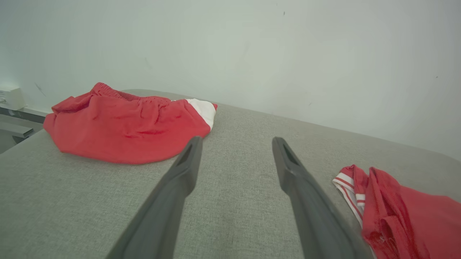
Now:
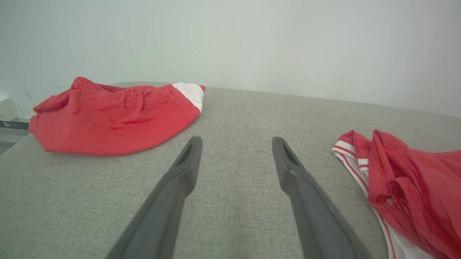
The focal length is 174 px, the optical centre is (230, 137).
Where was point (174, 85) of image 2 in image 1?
[188, 100]
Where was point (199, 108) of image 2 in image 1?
[210, 126]
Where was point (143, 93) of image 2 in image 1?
[159, 105]
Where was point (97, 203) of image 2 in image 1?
[106, 210]
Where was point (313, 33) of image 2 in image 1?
[322, 65]
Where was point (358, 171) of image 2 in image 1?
[356, 205]
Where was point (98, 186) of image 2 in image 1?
[108, 193]
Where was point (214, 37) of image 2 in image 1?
[228, 57]
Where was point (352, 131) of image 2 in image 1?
[353, 166]
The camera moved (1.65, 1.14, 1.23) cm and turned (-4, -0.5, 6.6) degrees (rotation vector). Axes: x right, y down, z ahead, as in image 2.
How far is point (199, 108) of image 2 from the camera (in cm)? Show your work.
In image 1: (210, 126)
Lens distortion: small
Without the rotation = (210, 126) rotated by (4, 0.5, -6.6) degrees = (210, 116)
Shift in x = 210 - 199 = 11 px
Pixels from centre = 210 - 230 = -20 px
Depth = (focal length * move right - pixels from centre * move ahead) / shift = (174 * 1.65 - (-20) * 1.23) / 11 = (287.1 - (-24.6)) / 11 = 311.7 / 11 = 28.3 cm
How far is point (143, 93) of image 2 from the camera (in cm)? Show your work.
In image 1: (159, 105)
Lens distortion: small
Without the rotation = (159, 105) rotated by (4, 0.5, -6.6) degrees = (156, 101)
Shift in x = 156 - 143 = 13 px
Pixels from centre = 156 - 230 = -74 px
Depth = (focal length * move right - pixels from centre * move ahead) / shift = (174 * 1.65 - (-74) * 1.23) / 13 = (287.1 - (-91.02)) / 13 = 378.12 / 13 = 29.1 cm
